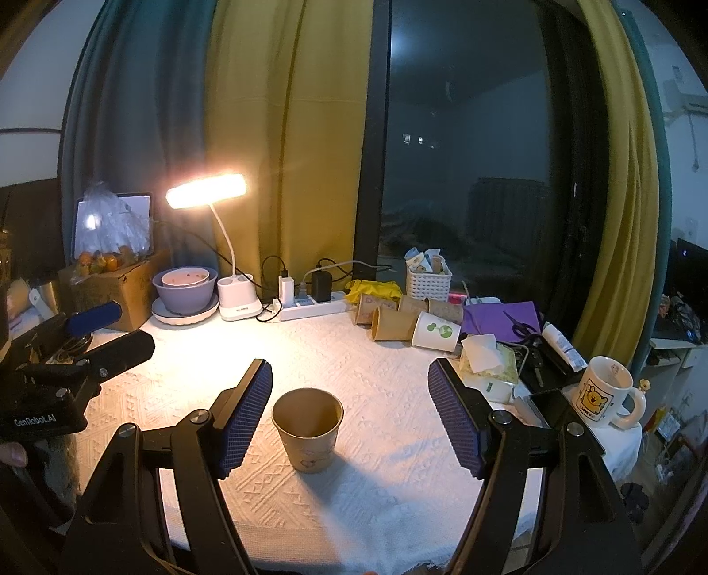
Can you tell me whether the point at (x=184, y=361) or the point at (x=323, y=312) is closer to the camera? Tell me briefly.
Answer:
The point at (x=184, y=361) sits closer.
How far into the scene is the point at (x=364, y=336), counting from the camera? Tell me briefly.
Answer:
Depth: 57.9 centimeters.
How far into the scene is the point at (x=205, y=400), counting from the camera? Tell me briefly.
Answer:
34.0 centimeters or so.
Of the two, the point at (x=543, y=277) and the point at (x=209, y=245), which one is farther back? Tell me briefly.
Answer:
the point at (x=543, y=277)
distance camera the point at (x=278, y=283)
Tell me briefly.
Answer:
About 68.7 centimeters from the camera.
